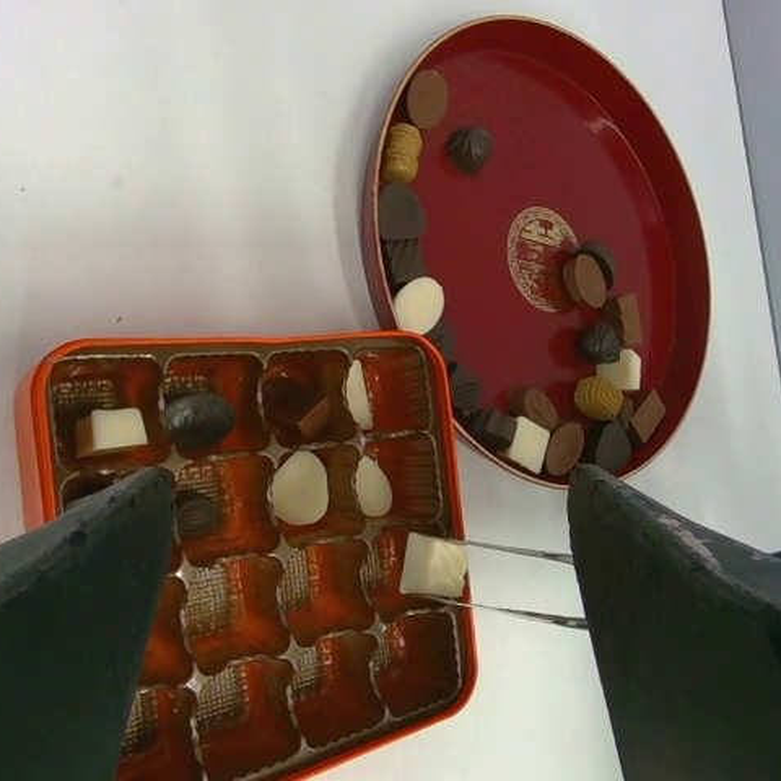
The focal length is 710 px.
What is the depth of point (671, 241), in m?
0.537
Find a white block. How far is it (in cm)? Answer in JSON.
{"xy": [109, 431], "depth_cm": 27.4}
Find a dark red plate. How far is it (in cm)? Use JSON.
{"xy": [580, 183], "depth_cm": 49.2}
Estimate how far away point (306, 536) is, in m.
0.323
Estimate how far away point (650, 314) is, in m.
0.522
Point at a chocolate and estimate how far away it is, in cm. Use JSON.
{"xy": [425, 98], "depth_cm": 40.1}
